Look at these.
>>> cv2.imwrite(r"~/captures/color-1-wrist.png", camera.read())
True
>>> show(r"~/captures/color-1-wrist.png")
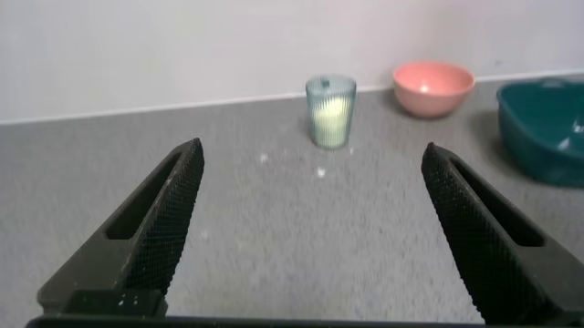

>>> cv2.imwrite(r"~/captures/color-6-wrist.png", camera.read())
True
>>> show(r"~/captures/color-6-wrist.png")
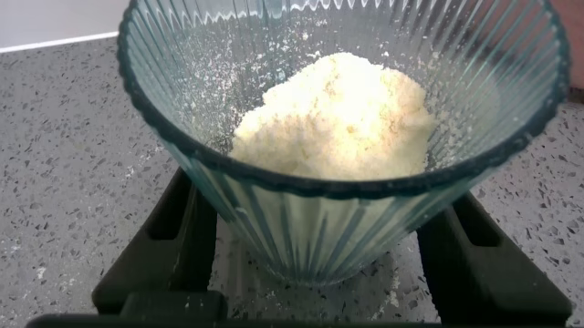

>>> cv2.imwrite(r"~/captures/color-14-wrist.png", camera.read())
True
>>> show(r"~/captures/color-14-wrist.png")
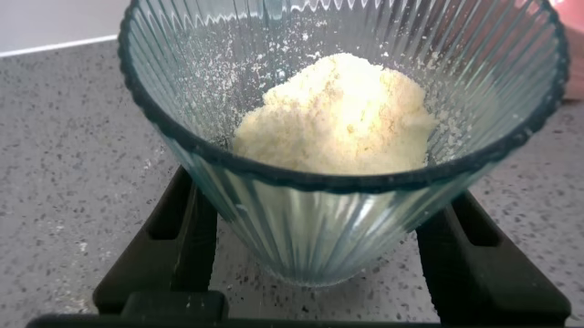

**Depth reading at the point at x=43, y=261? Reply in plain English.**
I'd say 17.0 cm.

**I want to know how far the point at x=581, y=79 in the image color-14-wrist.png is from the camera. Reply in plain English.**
The camera is 16.8 cm from the point at x=581, y=79 in the image color-14-wrist.png.

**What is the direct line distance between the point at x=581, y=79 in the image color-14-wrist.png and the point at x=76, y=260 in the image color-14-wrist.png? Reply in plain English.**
About 30.9 cm, straight-line.

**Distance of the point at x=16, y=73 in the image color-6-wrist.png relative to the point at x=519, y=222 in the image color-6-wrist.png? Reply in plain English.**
I'd say 33.5 cm.

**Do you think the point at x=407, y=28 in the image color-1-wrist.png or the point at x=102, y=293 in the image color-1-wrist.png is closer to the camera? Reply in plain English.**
the point at x=102, y=293 in the image color-1-wrist.png

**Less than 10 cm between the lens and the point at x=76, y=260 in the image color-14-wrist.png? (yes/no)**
No

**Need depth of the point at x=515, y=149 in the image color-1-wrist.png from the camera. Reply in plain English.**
Maybe 44.3 cm.

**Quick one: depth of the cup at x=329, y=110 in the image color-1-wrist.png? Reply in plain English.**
The cup at x=329, y=110 in the image color-1-wrist.png sits about 48.3 cm away.

